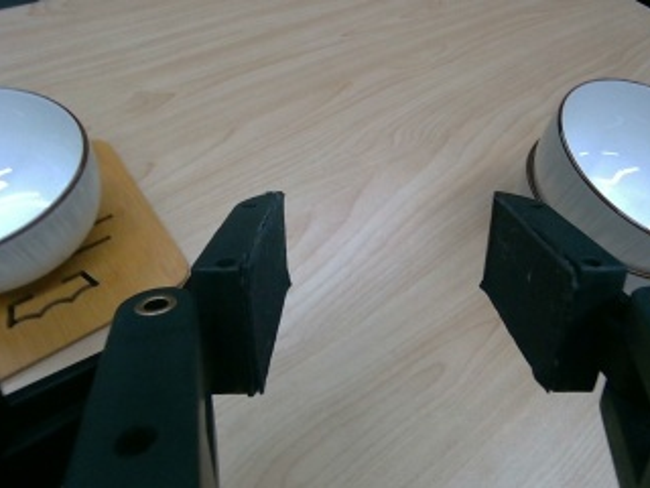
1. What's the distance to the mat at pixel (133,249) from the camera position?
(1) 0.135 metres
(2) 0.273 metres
2
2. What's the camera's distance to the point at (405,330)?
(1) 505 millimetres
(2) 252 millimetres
2
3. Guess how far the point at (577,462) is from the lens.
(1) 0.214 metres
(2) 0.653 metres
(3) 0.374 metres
1
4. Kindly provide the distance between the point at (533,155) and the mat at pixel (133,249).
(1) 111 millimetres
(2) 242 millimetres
2
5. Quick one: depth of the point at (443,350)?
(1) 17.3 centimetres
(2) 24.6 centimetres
2
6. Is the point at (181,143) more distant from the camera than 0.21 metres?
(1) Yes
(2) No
1
